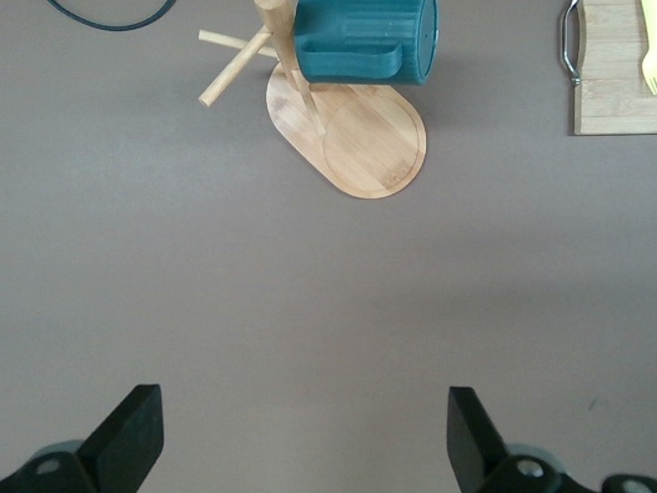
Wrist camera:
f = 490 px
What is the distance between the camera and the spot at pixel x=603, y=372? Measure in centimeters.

roughly 64.4 centimeters

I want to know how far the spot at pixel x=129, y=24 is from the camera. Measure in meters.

roughly 0.600 meters

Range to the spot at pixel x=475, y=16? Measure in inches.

roughly 23.4 inches

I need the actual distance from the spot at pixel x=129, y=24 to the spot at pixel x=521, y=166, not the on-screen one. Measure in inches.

roughly 20.8 inches

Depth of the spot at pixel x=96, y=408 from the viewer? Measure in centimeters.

roughly 65.9 centimeters

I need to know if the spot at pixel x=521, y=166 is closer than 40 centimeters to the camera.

no

